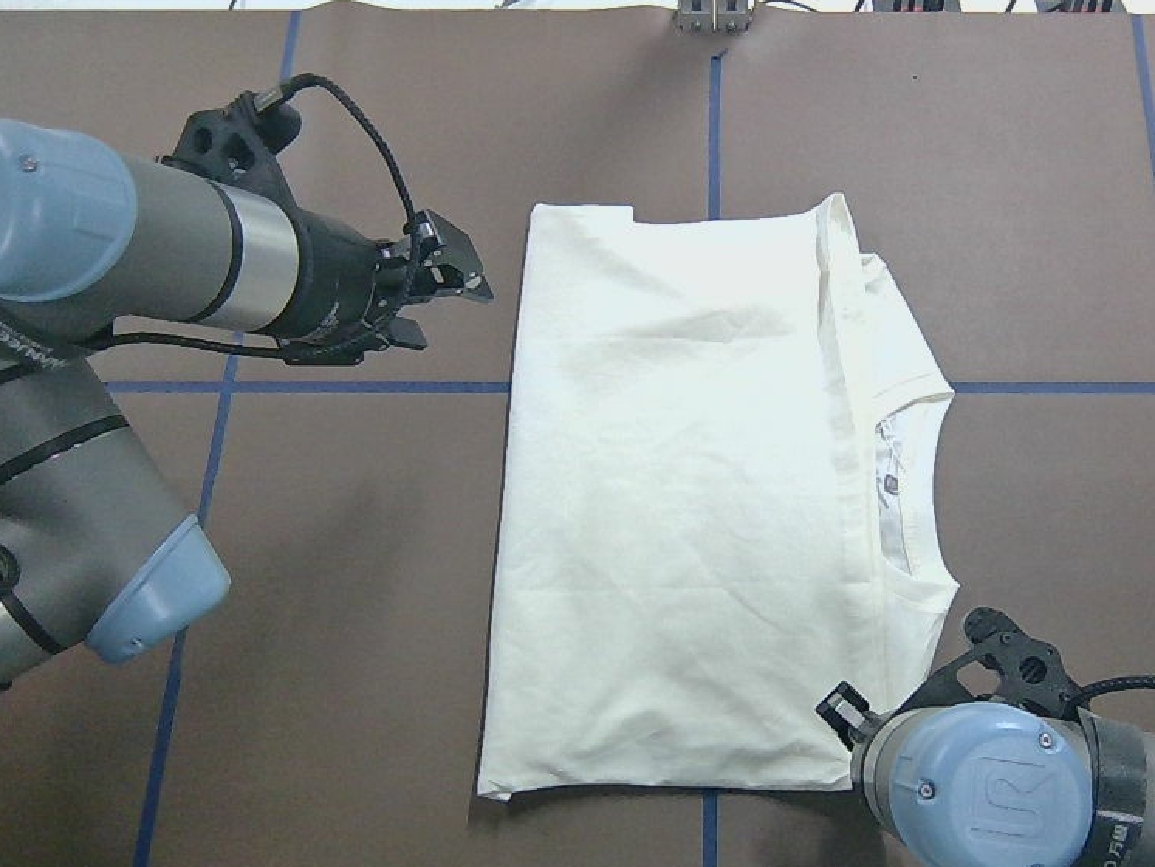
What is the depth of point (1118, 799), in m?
0.46
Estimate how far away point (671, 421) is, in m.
0.88
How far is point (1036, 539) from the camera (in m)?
0.85
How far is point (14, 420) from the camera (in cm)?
52.0
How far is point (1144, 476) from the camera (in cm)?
87.4
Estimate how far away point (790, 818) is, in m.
0.78
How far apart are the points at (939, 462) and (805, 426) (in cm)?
11.2
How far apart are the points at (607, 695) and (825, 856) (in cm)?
19.3
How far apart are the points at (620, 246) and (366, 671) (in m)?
0.40
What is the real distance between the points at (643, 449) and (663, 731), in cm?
22.6
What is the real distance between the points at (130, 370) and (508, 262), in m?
0.32
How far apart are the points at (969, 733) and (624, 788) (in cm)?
39.8
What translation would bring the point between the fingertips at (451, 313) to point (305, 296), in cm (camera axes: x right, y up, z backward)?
-3.7, -2.1, 16.3
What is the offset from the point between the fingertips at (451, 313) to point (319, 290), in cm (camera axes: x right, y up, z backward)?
-2.8, -1.9, 16.6
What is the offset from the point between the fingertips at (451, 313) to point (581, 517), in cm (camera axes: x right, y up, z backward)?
8.0, -14.4, -8.0
